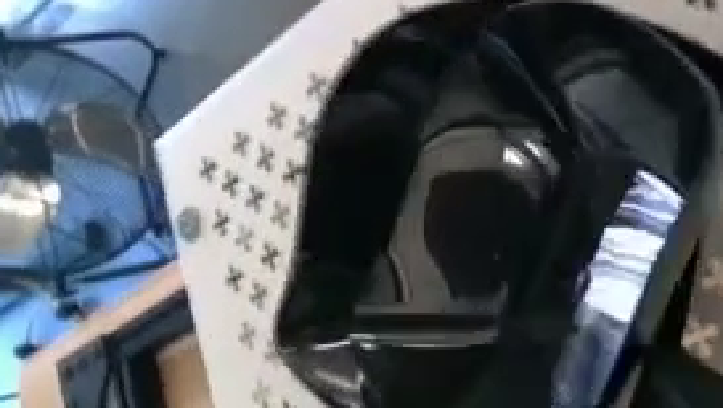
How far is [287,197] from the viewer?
227 mm

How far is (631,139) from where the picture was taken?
0.107m

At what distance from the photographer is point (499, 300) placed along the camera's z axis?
11.0 cm

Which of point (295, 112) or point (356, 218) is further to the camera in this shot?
point (295, 112)

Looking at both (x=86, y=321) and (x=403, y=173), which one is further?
(x=86, y=321)

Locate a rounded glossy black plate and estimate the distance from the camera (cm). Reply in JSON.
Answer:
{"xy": [454, 205], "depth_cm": 12.2}

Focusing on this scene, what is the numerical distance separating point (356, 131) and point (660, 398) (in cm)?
7.9

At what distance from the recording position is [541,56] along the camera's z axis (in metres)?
0.121

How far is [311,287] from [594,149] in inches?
2.31

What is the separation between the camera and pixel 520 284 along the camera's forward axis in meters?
0.108

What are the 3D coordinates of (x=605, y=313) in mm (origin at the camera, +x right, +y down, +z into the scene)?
(29, 13, 99)

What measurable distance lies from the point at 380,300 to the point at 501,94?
0.035m

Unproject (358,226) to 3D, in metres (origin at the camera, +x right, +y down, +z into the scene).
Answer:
(0.000, 0.004, 0.145)

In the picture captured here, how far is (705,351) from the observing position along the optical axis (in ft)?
0.471

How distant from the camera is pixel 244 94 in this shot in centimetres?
24.1

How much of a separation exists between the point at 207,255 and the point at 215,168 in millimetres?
24

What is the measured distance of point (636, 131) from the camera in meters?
0.107

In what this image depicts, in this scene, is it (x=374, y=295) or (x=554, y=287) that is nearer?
(x=554, y=287)
